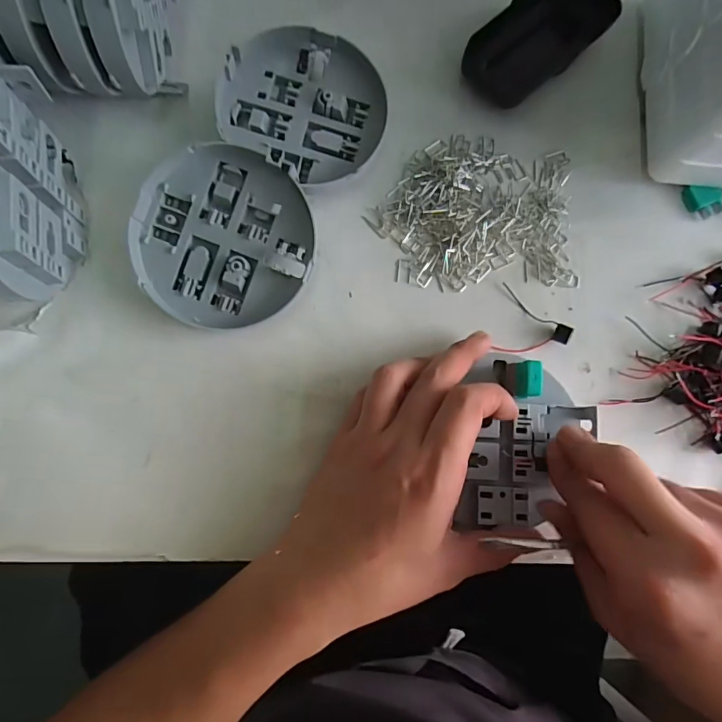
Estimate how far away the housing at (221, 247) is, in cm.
27.5
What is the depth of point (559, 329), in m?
0.284
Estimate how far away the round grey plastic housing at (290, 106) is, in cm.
29.6
